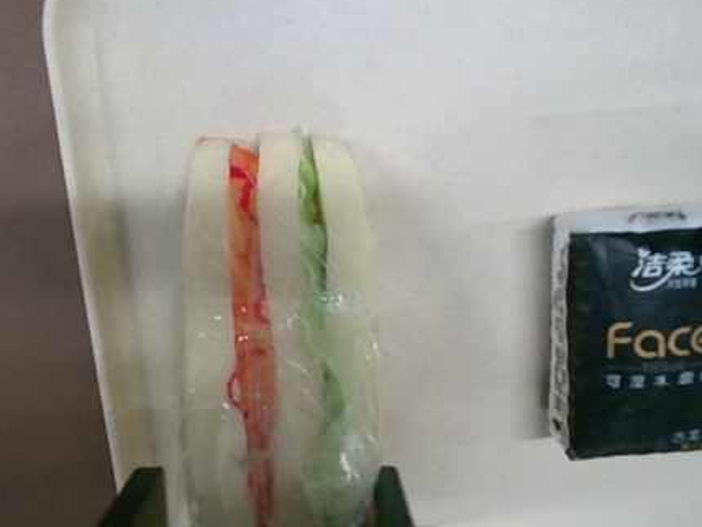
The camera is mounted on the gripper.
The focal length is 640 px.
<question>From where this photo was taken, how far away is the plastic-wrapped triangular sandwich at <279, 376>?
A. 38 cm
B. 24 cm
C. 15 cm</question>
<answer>C.</answer>
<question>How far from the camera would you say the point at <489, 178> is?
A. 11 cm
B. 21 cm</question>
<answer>B.</answer>
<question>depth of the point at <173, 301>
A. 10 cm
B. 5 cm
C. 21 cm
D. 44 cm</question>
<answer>C.</answer>
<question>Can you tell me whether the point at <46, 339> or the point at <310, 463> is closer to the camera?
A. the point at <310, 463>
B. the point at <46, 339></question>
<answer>A.</answer>
